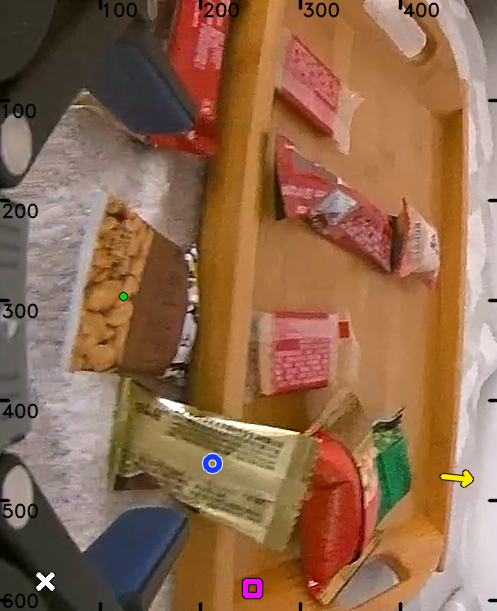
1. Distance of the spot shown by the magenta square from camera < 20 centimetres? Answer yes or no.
No.
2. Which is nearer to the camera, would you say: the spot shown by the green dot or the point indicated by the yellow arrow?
spot shown by the green dot
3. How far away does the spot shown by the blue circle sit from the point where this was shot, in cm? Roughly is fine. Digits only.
20
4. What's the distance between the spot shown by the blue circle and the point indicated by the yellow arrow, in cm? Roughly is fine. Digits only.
46
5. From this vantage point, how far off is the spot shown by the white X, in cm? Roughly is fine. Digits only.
6
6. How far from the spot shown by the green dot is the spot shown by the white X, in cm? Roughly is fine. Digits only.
13
